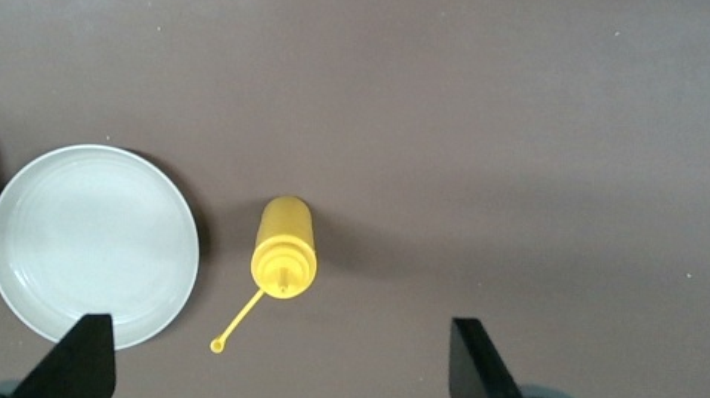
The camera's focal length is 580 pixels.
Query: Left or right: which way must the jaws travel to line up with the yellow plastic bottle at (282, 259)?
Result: left
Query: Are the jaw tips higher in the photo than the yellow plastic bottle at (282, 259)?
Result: no
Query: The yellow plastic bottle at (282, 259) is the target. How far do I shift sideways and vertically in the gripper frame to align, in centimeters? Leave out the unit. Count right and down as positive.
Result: [-1.6, 6.6]
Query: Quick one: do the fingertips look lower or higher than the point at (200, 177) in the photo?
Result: lower
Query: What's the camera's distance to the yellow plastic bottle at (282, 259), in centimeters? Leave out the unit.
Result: 40.7
